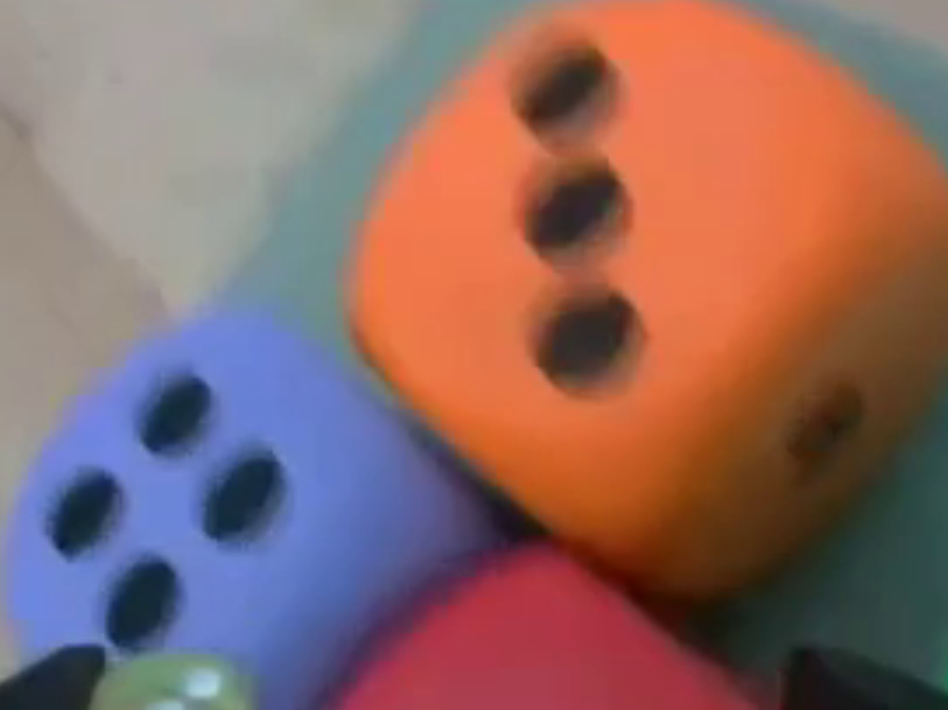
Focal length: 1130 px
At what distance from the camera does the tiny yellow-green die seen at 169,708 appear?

99 millimetres

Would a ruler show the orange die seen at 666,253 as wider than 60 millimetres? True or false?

true

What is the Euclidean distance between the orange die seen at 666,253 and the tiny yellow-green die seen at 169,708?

104 millimetres

